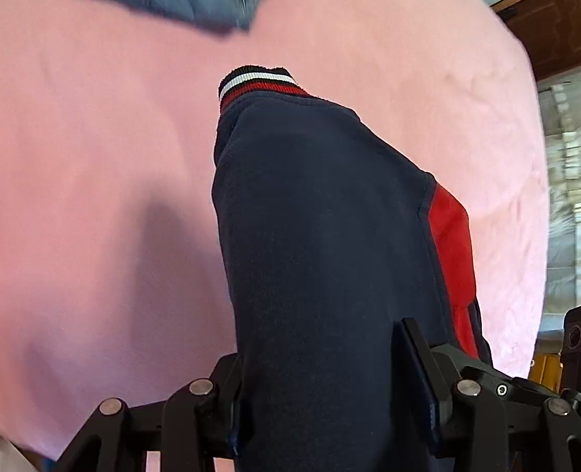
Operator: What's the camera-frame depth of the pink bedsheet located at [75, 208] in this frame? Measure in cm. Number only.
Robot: 24.9
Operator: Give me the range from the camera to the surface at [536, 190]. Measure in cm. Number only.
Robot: 72.5
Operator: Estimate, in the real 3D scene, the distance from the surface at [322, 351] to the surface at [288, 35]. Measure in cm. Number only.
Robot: 44.1
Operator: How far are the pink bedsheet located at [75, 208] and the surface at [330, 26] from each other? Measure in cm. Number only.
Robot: 44.5
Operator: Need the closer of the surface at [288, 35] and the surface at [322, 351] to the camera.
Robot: surface at [322, 351]
